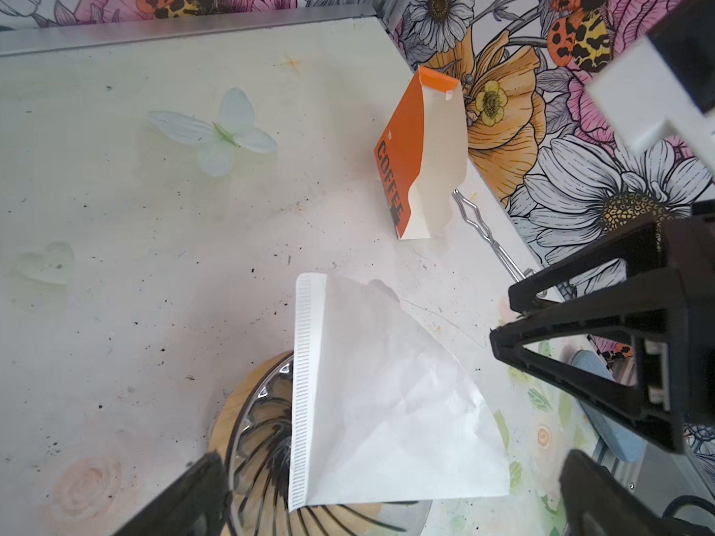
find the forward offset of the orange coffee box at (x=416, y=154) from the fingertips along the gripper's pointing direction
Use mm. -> 327 mm
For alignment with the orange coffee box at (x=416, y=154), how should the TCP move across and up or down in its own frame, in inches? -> right: 1.0 in / up: 1.3 in
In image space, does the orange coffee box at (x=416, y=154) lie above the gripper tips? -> yes
